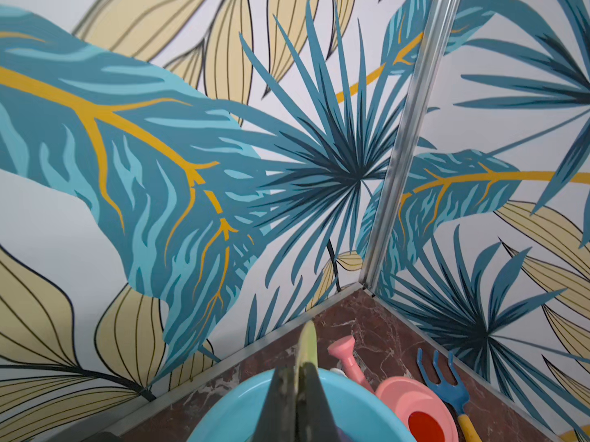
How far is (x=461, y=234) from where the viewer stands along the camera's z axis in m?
0.549

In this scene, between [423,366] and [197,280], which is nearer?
[197,280]

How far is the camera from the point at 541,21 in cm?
39.9

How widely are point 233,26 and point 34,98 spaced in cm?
19.8

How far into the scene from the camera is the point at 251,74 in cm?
33.6

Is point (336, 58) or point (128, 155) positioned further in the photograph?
point (336, 58)

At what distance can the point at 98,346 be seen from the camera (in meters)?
0.347

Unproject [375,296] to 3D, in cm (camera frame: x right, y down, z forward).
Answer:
(20.1, 17.8, 69.4)

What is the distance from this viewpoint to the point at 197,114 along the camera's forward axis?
315 millimetres

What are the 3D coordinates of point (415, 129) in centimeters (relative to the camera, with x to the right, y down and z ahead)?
(24.5, -17.5, 56.0)

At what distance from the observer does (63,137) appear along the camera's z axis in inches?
9.74

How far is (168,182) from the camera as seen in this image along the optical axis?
1.060 feet

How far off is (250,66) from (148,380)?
44.6cm

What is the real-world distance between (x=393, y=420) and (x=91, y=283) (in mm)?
345

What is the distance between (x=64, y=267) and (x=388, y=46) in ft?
1.789

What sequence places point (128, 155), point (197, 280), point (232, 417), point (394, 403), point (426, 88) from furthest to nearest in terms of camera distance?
point (426, 88), point (197, 280), point (394, 403), point (128, 155), point (232, 417)

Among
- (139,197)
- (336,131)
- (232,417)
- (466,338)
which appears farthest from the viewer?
(466,338)

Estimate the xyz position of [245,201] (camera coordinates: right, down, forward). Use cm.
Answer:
(-7.4, -2.8, 40.7)

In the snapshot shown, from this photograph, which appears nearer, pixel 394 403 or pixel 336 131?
pixel 394 403

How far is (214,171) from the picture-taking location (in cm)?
35.5

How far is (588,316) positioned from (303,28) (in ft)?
1.914

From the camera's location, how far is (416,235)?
0.625 meters

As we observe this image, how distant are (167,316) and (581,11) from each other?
2.261 ft
